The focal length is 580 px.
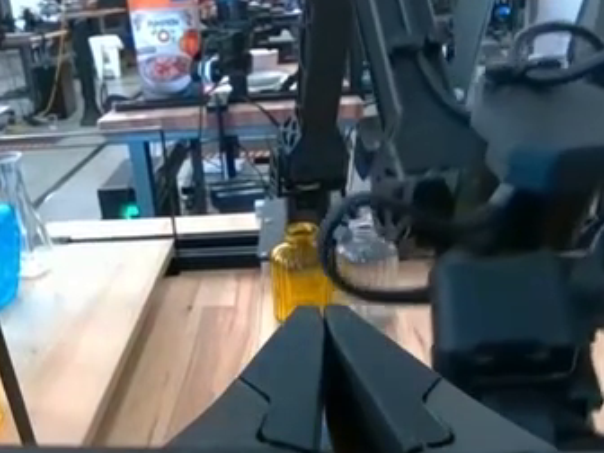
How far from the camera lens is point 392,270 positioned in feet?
1.905

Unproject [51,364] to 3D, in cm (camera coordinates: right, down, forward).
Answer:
(-20.6, 11.3, 46.6)

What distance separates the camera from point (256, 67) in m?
1.975

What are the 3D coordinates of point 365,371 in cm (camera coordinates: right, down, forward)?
(0.8, 1.9, 7.7)

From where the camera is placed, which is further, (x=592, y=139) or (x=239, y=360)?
(x=239, y=360)

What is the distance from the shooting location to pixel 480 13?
1814 millimetres

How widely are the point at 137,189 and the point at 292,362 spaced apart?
1753 millimetres

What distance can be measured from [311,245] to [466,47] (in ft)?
4.694

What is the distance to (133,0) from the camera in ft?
5.652

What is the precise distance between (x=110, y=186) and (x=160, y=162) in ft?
1.095

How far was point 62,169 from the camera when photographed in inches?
150.28

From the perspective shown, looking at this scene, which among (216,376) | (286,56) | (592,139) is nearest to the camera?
(592,139)

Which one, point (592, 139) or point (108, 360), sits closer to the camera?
point (592, 139)

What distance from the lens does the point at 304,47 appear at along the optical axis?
538mm

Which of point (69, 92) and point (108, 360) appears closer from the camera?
point (108, 360)

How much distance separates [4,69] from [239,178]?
11.491 feet

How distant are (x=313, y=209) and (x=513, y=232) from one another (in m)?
0.438

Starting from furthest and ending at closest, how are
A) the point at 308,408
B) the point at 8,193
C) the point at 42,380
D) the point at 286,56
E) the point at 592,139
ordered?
the point at 286,56, the point at 8,193, the point at 42,380, the point at 592,139, the point at 308,408

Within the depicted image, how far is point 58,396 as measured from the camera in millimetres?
426

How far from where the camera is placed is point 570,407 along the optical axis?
9.06 inches

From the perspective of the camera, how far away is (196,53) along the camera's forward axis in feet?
5.729

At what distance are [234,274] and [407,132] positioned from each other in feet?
1.305

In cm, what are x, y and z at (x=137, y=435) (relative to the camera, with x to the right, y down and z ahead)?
(-12.9, 16.4, 44.7)
